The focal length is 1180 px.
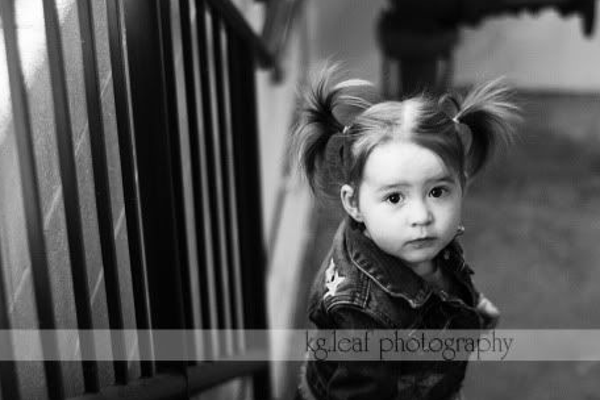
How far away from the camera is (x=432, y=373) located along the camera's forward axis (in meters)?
1.67

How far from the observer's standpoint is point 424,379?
1.67 meters

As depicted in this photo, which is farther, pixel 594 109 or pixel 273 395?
pixel 594 109

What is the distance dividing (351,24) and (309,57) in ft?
0.91

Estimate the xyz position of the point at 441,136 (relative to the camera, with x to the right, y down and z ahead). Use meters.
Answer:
(0.18, -0.08, 1.53)

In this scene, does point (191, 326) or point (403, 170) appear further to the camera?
point (191, 326)

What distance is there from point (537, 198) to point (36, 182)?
2742 millimetres

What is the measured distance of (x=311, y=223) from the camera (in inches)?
148

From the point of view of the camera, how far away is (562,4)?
3798mm

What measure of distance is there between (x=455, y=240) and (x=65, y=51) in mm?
610

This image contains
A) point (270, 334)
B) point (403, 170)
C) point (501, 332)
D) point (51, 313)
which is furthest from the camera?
point (501, 332)

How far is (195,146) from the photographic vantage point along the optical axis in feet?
6.05

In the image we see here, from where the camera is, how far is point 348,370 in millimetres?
1602

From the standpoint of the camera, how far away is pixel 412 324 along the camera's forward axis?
160 centimetres

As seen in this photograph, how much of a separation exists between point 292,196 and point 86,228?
183 centimetres

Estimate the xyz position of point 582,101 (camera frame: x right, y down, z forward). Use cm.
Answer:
(102, -36, 426)

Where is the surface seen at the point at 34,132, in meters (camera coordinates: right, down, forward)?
(-0.33, -0.08, 1.46)

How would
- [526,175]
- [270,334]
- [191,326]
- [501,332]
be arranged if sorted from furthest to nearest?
1. [526,175]
2. [501,332]
3. [270,334]
4. [191,326]

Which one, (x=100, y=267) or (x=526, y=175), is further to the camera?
(x=526, y=175)

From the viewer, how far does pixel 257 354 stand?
2352mm

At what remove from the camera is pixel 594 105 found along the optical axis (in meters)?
4.23

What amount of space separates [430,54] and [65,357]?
247cm

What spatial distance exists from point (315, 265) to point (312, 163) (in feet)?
6.54
